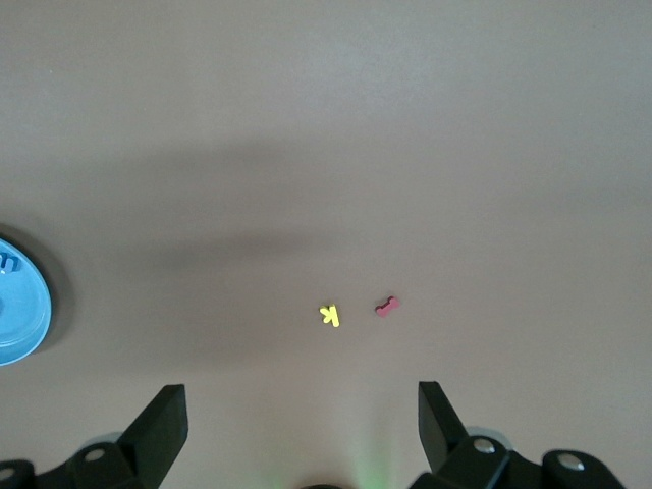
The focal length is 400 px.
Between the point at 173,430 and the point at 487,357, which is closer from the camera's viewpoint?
the point at 173,430

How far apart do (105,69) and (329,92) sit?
25.5cm

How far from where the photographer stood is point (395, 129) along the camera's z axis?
48.2 cm

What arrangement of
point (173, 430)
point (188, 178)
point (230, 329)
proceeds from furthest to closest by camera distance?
point (230, 329)
point (188, 178)
point (173, 430)

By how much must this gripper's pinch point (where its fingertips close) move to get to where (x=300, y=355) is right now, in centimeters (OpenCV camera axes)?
(-3.1, 10.1, 41.7)

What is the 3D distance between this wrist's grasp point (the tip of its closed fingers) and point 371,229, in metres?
0.374

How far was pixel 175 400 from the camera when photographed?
138 millimetres

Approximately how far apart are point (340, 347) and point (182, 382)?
0.790 ft

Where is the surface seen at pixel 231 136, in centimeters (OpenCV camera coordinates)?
(-11.6, -13.2, 47.3)

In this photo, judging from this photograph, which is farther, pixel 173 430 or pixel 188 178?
pixel 188 178

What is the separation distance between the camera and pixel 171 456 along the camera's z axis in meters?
0.132

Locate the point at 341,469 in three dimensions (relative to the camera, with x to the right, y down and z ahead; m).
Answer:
(0.023, 0.377, 0.663)

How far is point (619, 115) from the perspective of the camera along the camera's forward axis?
49.2 cm

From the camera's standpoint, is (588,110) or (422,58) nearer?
(422,58)

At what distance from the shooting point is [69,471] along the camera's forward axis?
0.325 ft

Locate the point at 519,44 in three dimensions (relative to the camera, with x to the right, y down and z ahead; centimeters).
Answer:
(22.3, -23.6, 45.7)

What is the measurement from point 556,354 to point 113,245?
2.179ft

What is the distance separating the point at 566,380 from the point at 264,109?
0.617m

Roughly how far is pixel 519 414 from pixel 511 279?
0.251 metres

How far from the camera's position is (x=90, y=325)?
54.4 cm

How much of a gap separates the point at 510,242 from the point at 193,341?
18.42 inches

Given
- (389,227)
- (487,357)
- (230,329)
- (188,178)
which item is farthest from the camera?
(487,357)

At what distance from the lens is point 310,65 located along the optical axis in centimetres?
45.2

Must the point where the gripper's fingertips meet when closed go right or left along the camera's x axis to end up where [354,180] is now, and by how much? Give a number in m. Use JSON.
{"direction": "right", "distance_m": 0.043}

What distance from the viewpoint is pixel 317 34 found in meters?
0.441

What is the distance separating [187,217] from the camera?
1.646 feet

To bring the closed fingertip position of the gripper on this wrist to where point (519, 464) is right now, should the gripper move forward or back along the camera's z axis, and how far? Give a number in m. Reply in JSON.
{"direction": "back", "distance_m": 0.062}
